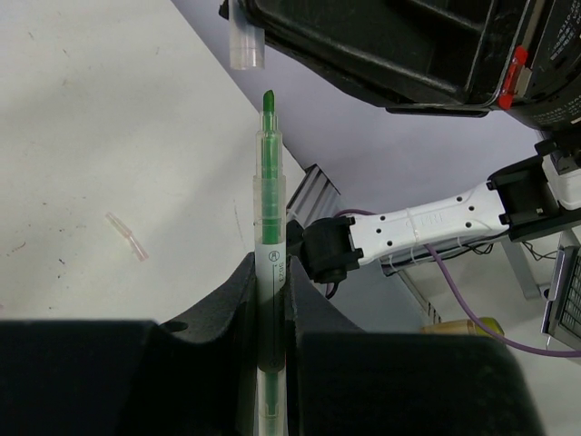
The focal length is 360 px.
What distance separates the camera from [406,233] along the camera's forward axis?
46.0cm

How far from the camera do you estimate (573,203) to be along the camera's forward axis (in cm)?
38.9

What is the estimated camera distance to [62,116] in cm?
41.0

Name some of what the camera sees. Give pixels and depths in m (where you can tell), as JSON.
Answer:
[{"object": "clear cap", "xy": [245, 41]}, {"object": "green pen", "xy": [269, 182], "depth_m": 0.109}]

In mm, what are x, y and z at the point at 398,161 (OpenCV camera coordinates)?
(220, -120, 718)

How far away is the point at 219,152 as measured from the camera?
22.95 inches

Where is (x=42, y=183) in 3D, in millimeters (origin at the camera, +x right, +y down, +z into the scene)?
(-260, -39, 370)

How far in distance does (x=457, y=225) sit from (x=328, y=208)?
345 millimetres

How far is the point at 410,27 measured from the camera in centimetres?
11.7

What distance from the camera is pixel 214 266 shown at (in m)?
0.50

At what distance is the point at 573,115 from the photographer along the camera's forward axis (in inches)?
7.37

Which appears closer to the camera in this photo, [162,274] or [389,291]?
[162,274]

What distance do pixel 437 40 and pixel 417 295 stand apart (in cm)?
91.3

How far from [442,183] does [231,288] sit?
0.70 metres

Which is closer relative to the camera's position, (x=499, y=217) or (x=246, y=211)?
(x=499, y=217)

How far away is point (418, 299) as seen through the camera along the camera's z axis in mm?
941

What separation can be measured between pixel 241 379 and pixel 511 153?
70.1cm

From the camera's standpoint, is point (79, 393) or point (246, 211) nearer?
point (79, 393)
